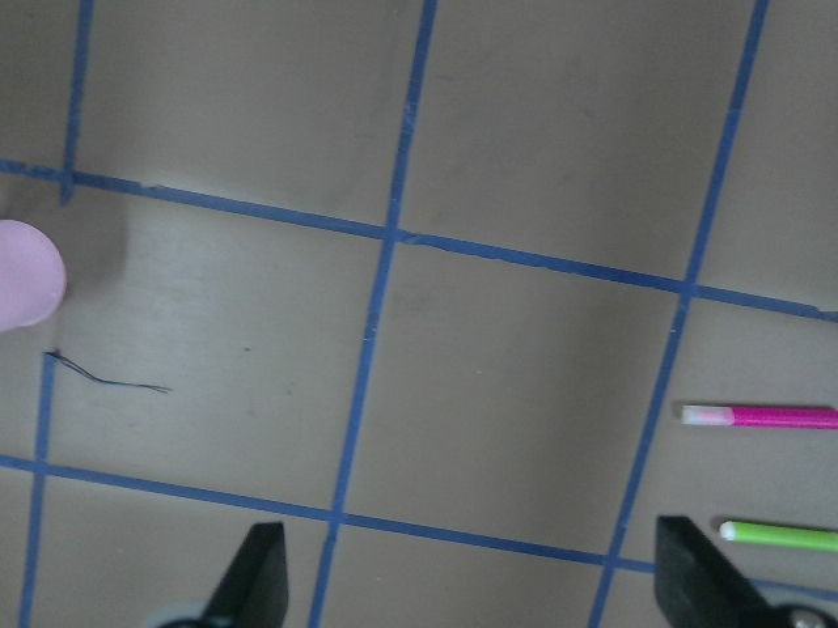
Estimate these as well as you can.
To get my fingers lined up with the pink pen, which way and how far do I move sideways (millimeters)? Roughly is fine. Format: JSON Count left as positive.
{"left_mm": -209}
I need the approach-axis distance from the fingertips to the pink pen. In millimeters, please. Roughly is fine. Format: JSON
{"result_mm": 327}
